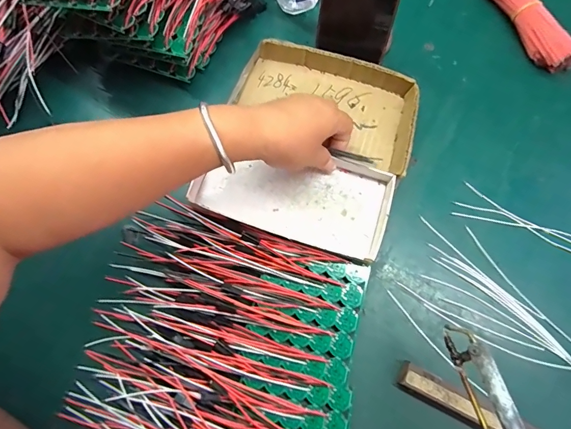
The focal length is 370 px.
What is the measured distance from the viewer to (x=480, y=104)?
16.18 inches

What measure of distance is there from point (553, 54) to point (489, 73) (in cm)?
6.4

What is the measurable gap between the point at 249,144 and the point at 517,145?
1.006 feet

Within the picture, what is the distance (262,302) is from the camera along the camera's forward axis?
1.115 ft

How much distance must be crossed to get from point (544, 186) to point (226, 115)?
33.4cm

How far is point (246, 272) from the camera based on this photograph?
34.8cm

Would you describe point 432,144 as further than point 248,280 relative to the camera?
Yes

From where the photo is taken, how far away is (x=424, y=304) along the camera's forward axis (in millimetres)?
352

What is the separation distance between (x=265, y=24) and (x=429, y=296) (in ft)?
1.176

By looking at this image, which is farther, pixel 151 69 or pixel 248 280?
pixel 151 69

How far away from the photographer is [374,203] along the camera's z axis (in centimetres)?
37.5

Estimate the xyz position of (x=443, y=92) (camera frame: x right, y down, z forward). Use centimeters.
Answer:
(18.0, -13.9, 41.3)

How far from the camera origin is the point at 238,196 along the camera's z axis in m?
0.375

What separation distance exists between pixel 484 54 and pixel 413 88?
0.398ft

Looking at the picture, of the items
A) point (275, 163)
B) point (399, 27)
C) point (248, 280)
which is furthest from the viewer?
point (399, 27)

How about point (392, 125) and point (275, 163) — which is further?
point (392, 125)

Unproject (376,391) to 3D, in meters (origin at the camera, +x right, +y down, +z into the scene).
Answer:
(0.107, 0.206, 0.446)

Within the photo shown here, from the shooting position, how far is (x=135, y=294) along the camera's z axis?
349 millimetres

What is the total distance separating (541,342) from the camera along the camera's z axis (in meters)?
0.340

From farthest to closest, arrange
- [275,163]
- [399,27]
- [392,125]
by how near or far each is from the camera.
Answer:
[399,27] > [392,125] > [275,163]

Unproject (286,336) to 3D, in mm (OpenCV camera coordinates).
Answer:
(1, 107, 337)

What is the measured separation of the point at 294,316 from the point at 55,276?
0.723 ft

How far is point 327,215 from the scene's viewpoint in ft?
1.218
